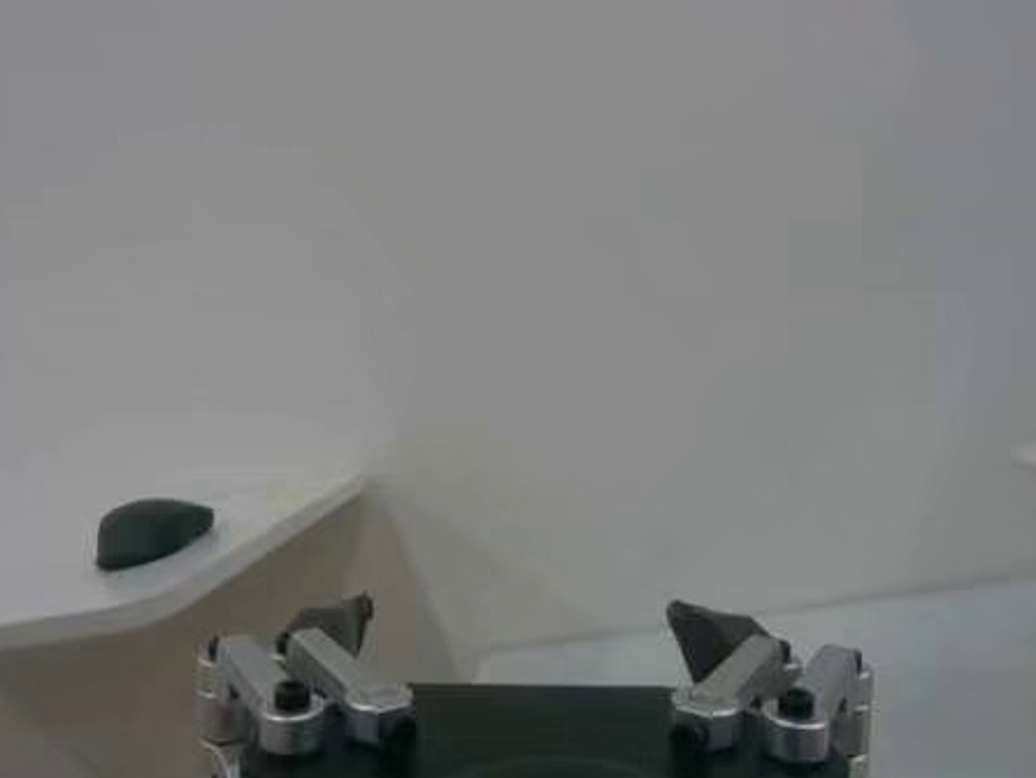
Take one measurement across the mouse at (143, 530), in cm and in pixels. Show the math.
True size ≈ 8.4 cm
Opposite edges: (98, 546), (210, 508)
Size in the image = √((210 - 98)² + (546 - 508)²) = 118 px
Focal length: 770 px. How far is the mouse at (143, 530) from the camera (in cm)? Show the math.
Depth = focal length · true size / size in the image = 770 · 8.4 / 118 = 54.8 cm
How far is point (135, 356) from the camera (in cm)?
77.2
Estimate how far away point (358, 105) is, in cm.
67.9
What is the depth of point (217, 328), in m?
0.750
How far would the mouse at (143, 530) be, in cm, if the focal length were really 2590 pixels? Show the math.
Depth = focal length · true size / size in the image = 2590 · 8.4 / 118 = 184.4 cm
